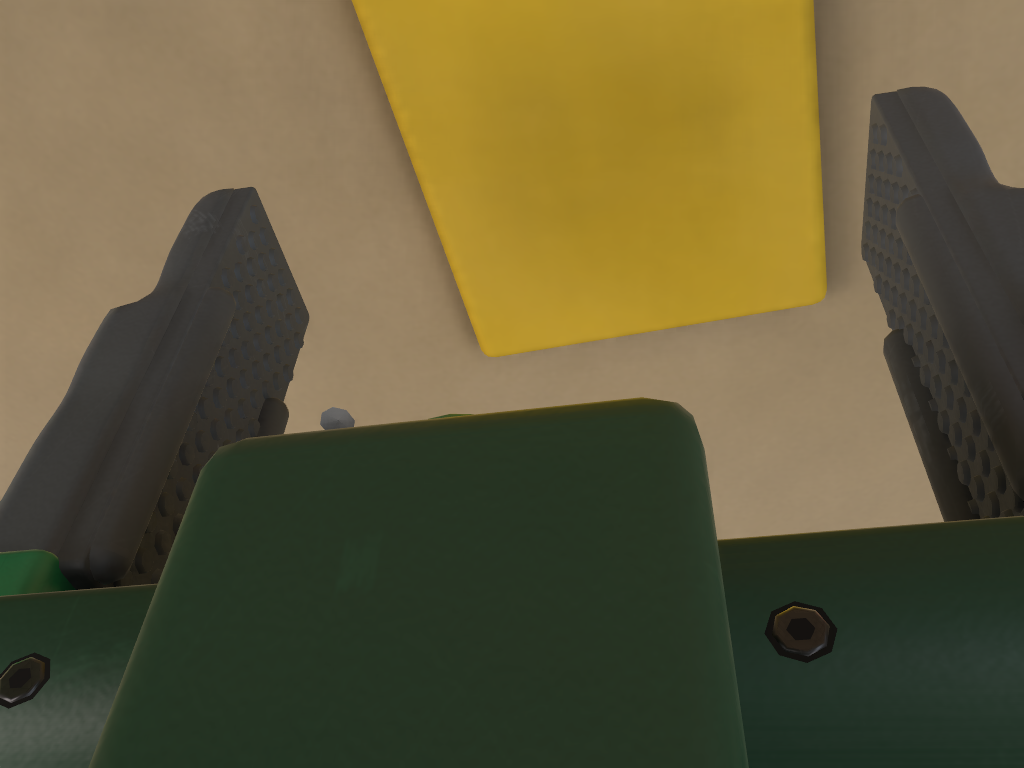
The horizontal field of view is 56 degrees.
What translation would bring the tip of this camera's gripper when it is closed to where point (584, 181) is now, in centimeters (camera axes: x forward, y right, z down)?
(3.6, 0.7, -1.3)

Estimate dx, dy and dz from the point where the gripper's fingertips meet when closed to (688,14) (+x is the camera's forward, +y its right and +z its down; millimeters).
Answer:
(12, 23, -38)

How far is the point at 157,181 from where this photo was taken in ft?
0.67

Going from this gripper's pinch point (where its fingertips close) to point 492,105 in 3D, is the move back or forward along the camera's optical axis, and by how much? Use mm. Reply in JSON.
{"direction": "forward", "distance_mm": 26}

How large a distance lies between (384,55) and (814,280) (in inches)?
3.99

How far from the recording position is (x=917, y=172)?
122 millimetres

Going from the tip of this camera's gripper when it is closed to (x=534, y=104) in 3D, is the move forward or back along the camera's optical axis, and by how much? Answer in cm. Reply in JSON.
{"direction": "forward", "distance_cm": 2.5}

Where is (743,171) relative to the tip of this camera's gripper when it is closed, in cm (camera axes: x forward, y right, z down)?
(3.3, 3.8, -1.5)

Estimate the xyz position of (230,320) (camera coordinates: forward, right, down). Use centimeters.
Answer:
(13.4, -3.9, -0.9)

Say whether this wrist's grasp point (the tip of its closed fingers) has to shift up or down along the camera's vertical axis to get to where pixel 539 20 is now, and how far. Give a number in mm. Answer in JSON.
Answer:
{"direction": "up", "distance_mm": 37}

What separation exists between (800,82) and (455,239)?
0.07 meters

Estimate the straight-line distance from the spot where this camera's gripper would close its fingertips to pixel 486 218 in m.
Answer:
0.05

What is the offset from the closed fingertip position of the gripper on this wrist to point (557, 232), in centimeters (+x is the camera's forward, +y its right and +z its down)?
(4.5, 0.2, -0.5)

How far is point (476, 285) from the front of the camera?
0.693 feet

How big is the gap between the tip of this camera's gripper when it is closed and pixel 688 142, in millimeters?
44

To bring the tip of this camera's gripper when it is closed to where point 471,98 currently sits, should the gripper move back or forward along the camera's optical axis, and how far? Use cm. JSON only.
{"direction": "forward", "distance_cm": 2.5}

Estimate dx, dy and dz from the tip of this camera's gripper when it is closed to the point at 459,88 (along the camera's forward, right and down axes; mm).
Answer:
(24, -18, -28)

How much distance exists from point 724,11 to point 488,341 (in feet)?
0.29

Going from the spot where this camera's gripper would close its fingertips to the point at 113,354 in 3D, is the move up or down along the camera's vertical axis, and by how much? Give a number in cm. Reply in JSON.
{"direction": "down", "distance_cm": 2.3}

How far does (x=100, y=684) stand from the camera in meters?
0.07
